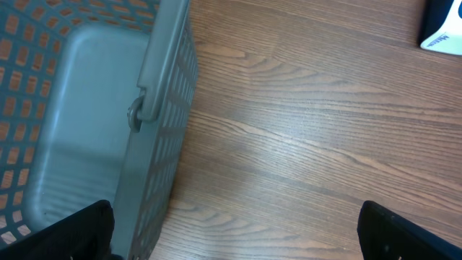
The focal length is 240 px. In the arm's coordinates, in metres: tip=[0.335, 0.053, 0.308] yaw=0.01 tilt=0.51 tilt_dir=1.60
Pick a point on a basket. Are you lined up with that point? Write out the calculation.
Basket: at (89, 49)
Where the gripper would land: (233, 159)
Error right in the picture ~ -0.261 m
Error up in the picture ~ 0.195 m
Picture right, in the arm's axes = (cos(yaw), sin(yaw)) = (cos(0.01), sin(0.01)) = (1.000, 0.010)
Picture up, in the arm's axes = (-sin(yaw), cos(yaw)) = (-0.010, 1.000)
Move = error right * picture right + error up * picture up = -0.261 * (1.000, 0.010) + 0.195 * (-0.010, 1.000) = (-0.263, 0.192) m
New position = tip + move = (0.335, 0.053) + (-0.263, 0.192) = (0.072, 0.245) m
Length of the move = sqrt((-0.263)**2 + 0.192**2) = 0.326 m
Lined up (within 0.02 m)? 0.326 >= 0.02, so no
